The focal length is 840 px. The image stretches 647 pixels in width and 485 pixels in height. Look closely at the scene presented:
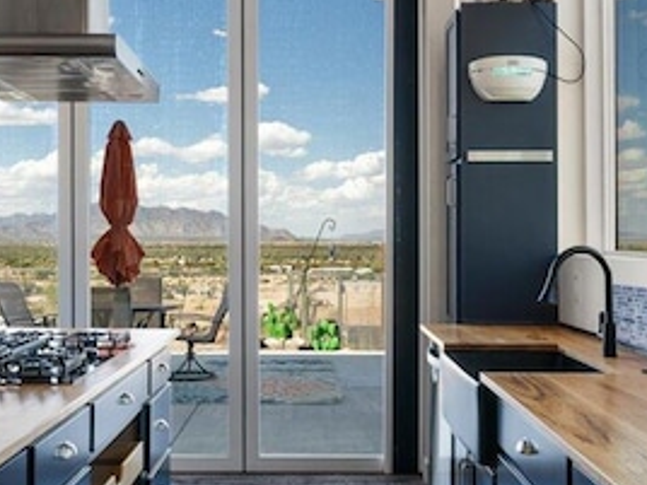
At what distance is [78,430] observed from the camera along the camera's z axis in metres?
2.00

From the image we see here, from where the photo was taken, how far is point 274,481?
13.9 feet

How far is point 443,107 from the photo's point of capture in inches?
164

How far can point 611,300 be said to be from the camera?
2.93 metres

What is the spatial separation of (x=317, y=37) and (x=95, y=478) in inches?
105

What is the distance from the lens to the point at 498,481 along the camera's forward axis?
7.67 feet

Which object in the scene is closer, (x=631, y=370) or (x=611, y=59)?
(x=631, y=370)

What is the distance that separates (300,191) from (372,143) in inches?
17.9

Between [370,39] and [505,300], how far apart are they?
1.57m

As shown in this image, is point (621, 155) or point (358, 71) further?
point (358, 71)

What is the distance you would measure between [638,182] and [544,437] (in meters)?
1.81

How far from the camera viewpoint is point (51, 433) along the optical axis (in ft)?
5.89

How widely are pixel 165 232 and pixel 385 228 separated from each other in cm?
115

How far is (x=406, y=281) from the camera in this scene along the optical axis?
4349 mm

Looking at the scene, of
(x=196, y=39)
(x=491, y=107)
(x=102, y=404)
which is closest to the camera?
(x=102, y=404)

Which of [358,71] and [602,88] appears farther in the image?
[358,71]

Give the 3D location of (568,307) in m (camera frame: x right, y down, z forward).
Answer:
(1.07, 0.29, 3.73)

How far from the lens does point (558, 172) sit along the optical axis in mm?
3784

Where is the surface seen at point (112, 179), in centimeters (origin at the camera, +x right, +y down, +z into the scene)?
(-99, -29, 389)

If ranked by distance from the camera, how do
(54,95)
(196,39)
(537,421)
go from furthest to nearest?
(196,39)
(54,95)
(537,421)

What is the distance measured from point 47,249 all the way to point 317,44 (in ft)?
5.86

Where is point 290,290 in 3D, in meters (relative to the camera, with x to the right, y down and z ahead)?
(-0.18, 0.25, 4.42)

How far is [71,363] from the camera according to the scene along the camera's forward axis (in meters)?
2.23
